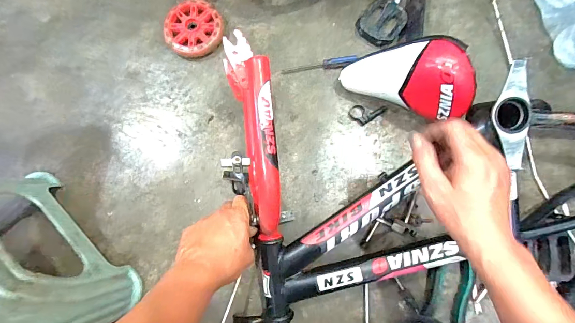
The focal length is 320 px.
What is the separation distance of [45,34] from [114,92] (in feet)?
0.576

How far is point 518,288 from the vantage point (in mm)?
285

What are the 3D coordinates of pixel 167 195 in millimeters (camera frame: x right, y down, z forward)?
(-195, 56, 527)

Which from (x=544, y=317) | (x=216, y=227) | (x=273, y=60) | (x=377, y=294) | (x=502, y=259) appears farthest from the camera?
(x=273, y=60)

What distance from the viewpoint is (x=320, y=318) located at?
1.610 feet

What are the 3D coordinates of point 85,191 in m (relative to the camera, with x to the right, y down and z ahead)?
(-0.333, 0.050, 0.529)

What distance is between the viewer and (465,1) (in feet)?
1.867

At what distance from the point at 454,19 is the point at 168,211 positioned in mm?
582

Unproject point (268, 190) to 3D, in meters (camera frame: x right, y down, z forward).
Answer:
(-0.024, 0.036, 0.401)

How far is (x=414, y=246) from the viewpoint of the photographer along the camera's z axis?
447mm

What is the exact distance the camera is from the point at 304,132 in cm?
53.9

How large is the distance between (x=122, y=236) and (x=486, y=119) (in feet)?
1.860

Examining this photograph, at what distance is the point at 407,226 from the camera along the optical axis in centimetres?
49.6

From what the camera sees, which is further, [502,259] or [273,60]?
[273,60]

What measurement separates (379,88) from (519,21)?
0.955 ft

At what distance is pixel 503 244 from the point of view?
0.981 feet

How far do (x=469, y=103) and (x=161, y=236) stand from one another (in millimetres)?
499

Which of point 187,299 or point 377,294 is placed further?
point 377,294

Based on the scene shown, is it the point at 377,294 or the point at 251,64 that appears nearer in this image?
the point at 251,64

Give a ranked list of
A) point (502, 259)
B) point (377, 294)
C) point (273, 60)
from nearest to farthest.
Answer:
point (502, 259) → point (377, 294) → point (273, 60)

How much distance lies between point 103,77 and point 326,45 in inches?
15.52

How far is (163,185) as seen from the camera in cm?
52.9

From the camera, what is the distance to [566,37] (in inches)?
20.44
